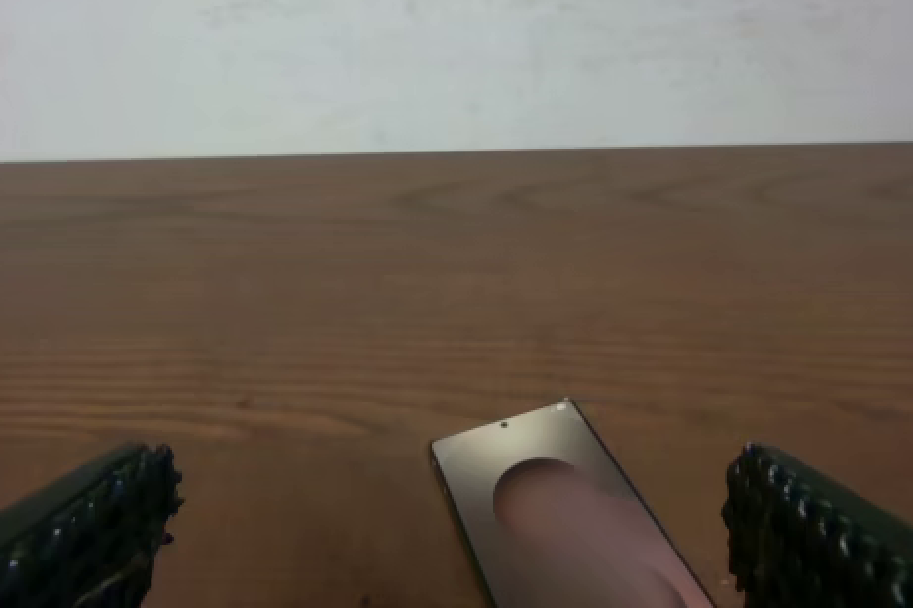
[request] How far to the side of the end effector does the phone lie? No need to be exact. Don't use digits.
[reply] Two inches right
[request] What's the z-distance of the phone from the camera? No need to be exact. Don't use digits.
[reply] Ten inches
